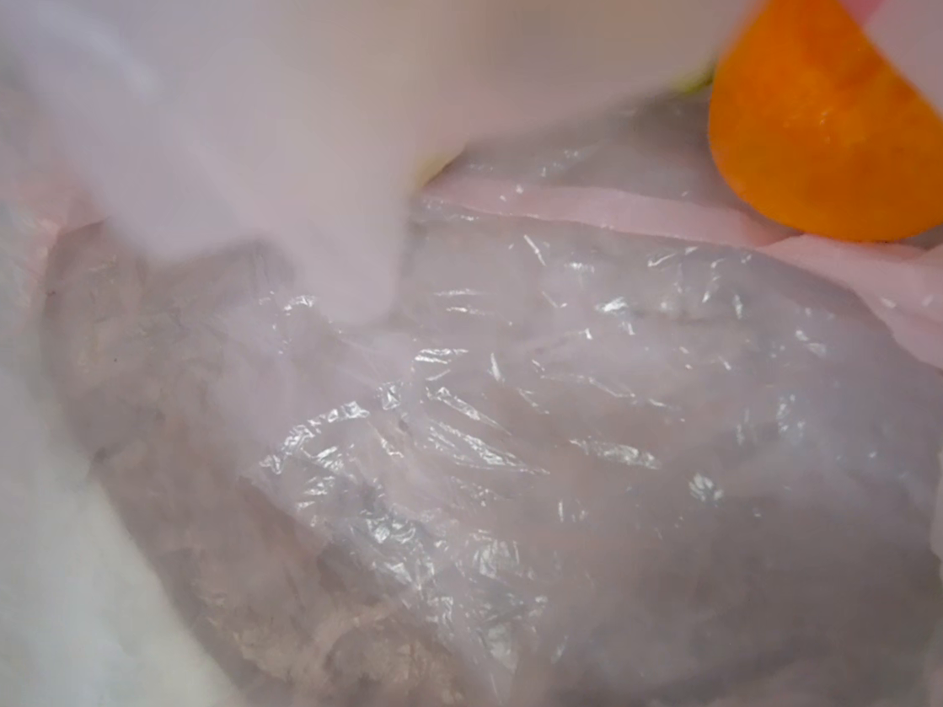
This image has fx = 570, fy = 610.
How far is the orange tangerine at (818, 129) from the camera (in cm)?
11.9
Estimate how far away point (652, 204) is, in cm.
15.2
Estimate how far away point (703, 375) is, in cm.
14.5
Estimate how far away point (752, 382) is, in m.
0.142
